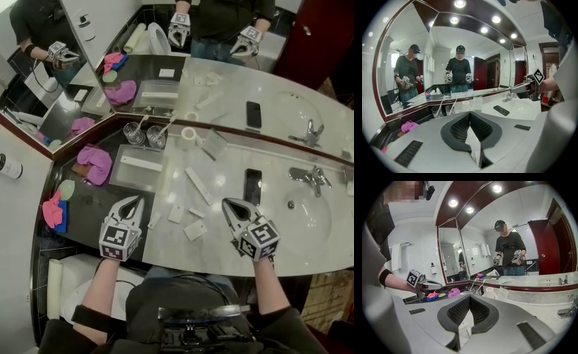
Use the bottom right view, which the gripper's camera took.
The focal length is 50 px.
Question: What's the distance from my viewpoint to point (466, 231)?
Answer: about 113.0 centimetres

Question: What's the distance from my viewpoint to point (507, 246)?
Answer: about 72.8 centimetres

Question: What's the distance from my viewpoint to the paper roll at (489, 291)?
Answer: about 37.6 centimetres

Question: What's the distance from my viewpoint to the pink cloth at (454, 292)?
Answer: about 59.3 centimetres

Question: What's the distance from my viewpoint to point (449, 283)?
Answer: about 73.9 centimetres

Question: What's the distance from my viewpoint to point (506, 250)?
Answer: about 76.9 centimetres

